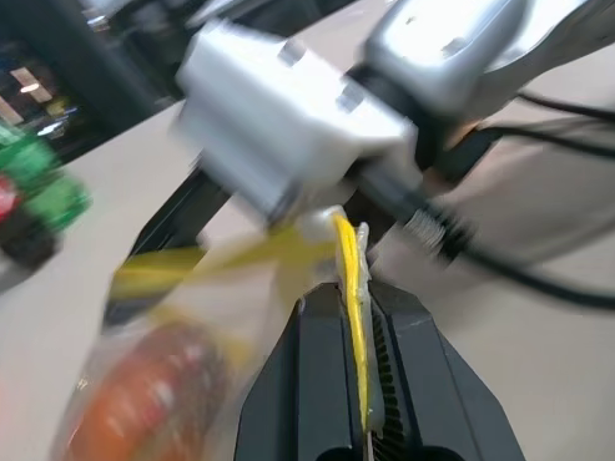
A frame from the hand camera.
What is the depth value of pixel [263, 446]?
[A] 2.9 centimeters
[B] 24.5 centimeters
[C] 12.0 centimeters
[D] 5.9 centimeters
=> D
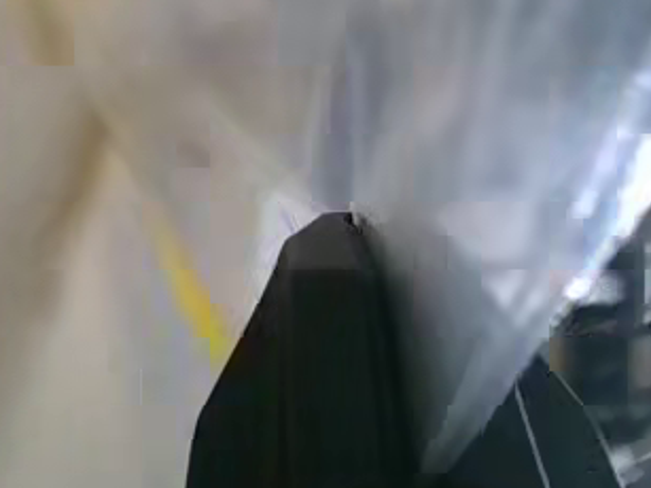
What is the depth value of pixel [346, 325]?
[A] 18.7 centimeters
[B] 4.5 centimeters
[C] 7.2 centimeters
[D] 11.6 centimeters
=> C
